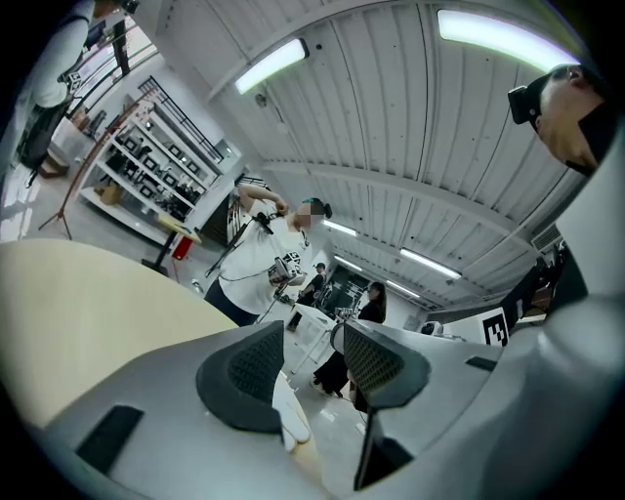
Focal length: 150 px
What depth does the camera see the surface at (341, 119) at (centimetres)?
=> ~152.0 centimetres
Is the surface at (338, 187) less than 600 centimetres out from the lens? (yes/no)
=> Yes
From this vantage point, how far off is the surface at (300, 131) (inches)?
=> ~80.0 inches
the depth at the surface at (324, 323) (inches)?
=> ~74.2 inches
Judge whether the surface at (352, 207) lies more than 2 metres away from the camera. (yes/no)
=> Yes
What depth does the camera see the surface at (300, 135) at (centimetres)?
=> ~210.9 centimetres
